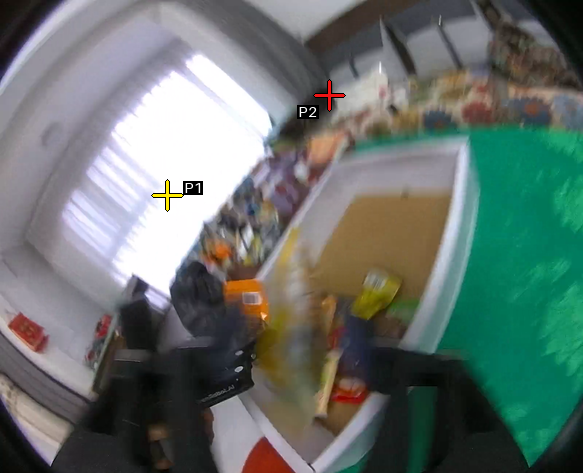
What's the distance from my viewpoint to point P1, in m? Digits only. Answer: 1.57
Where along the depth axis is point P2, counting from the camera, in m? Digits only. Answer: 1.44
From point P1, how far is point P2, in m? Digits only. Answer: 1.48
